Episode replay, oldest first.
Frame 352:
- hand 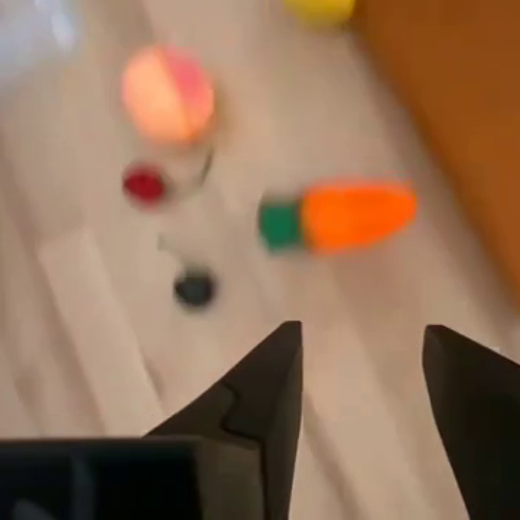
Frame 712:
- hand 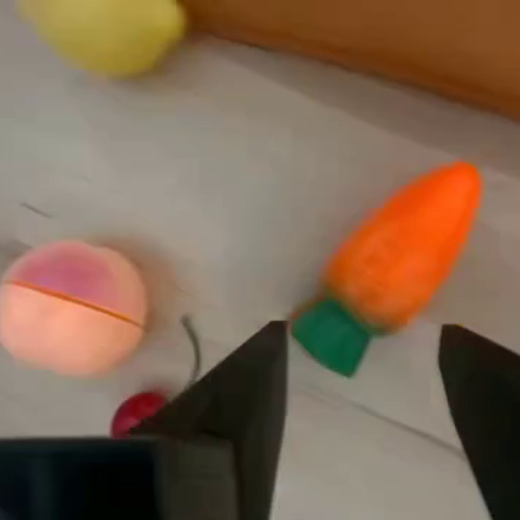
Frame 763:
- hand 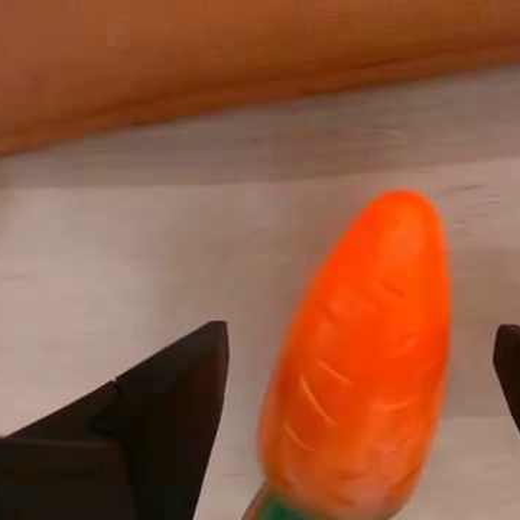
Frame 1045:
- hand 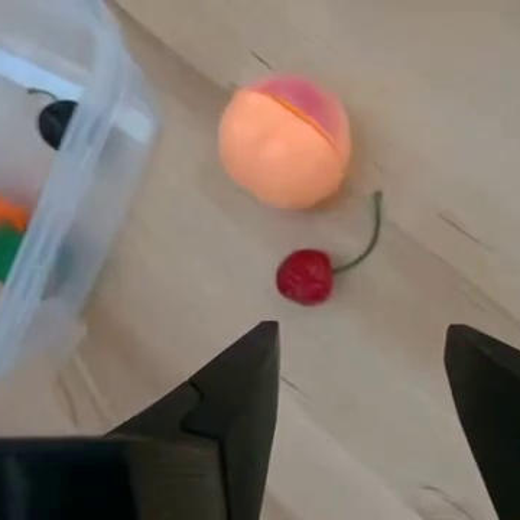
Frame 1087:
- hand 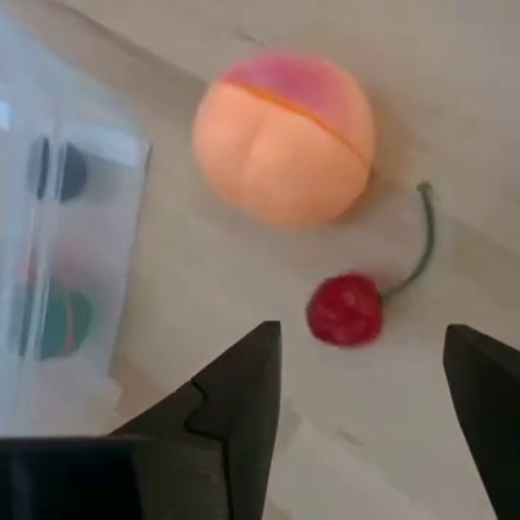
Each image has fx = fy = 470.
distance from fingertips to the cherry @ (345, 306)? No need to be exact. About 4 cm.
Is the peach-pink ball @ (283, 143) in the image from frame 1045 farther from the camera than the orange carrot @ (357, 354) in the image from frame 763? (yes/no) Yes.
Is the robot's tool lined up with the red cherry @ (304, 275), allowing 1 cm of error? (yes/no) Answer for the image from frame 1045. No.
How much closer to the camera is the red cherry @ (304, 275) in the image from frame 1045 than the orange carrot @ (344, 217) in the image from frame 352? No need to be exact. 8 cm.
